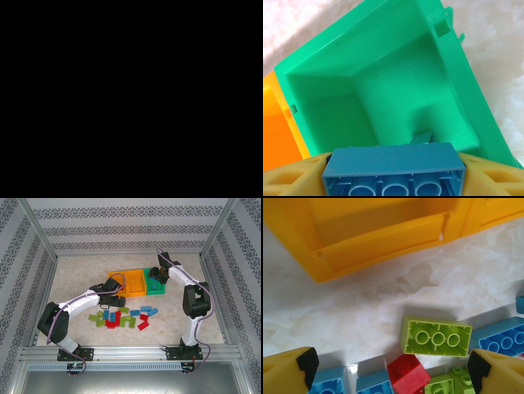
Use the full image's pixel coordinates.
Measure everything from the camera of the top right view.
Along the tool axis, the green container at column 385, row 89 sits beyond the tool tip by four inches.
The blue lego at column 393, row 163 lies roughly one inch from the fingertips.
